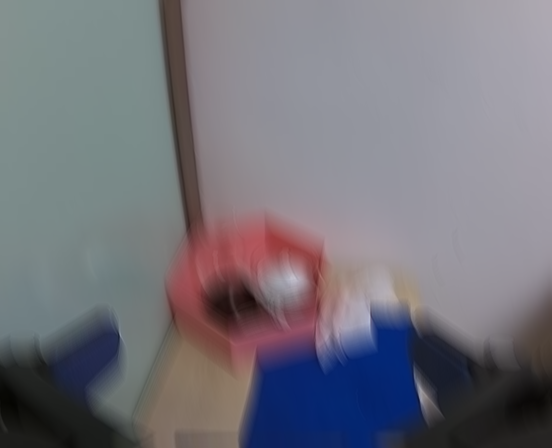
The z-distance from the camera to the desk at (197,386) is 642 millimetres.
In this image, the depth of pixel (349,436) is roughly 577 millimetres.
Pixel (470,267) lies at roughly 836 millimetres from the camera.
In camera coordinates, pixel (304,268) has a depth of 786 millimetres.
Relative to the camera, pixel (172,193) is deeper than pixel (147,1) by 159 millimetres.
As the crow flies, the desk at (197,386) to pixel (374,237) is 423 millimetres.
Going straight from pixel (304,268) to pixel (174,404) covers 327 millimetres.
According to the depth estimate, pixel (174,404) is 615 millimetres from the camera.
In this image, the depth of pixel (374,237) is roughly 828 millimetres.
